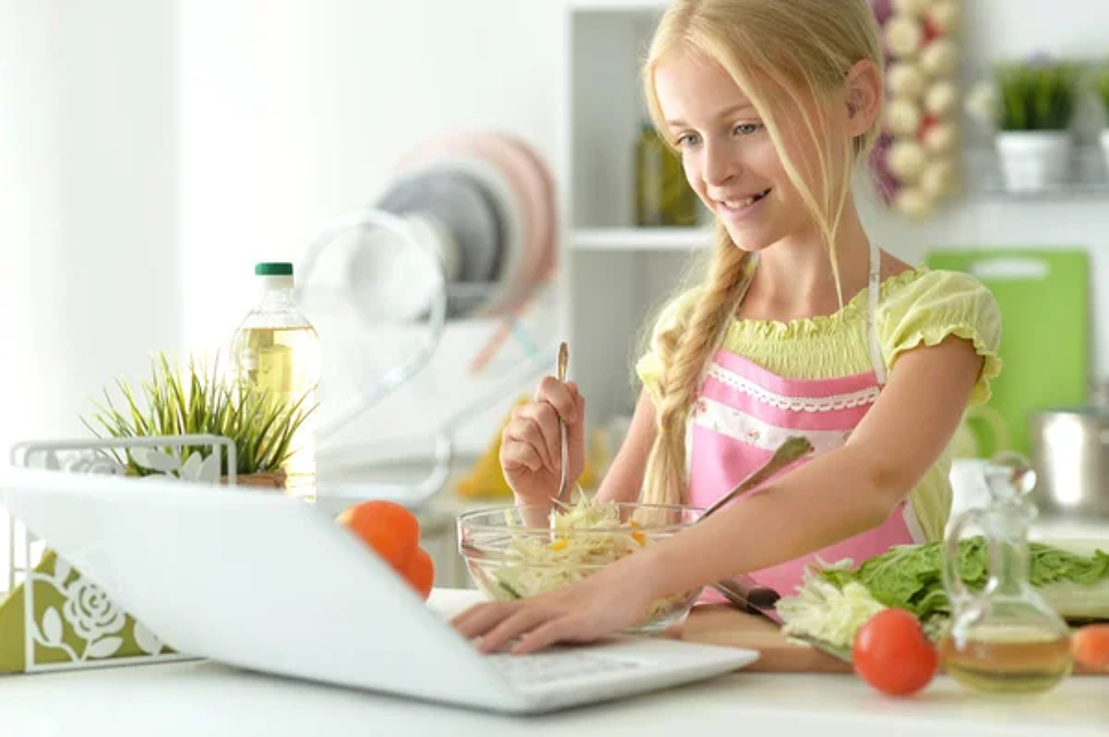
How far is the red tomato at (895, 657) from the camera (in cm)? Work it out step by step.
Opposite edges: (895, 608), (895, 697)
Real size ≈ 6.5 cm
Apparent size = 697 - 608 = 89 px
Focal length ≈ 2450 px
Distance from the camera = focal length * real size / apparent size = 2450 * 6.5 / 89 = 178.9 cm
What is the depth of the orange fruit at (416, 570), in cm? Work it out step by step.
Opposite edges: (422, 547), (422, 599)
Real size ≈ 4.3 cm
Apparent size = 599 - 547 = 52 px
Distance from the camera = focal length * real size / apparent size = 2450 * 4.3 / 52 = 202.6 cm
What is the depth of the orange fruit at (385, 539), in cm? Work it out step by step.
Opposite edges: (344, 510), (407, 563)
Real size ≈ 6.7 cm
Apparent size = sqrt((407 - 344)^2 + (563 - 510)^2) = 82 px
Distance from the camera = focal length * real size / apparent size = 2450 * 6.7 / 82 = 200.2 cm
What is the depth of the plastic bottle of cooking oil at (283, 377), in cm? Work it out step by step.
Opposite edges: (289, 261), (289, 494)
Real size ≈ 20.2 cm
Apparent size = 494 - 261 = 233 px
Distance from the camera = focal length * real size / apparent size = 2450 * 20.2 / 233 = 212.4 cm
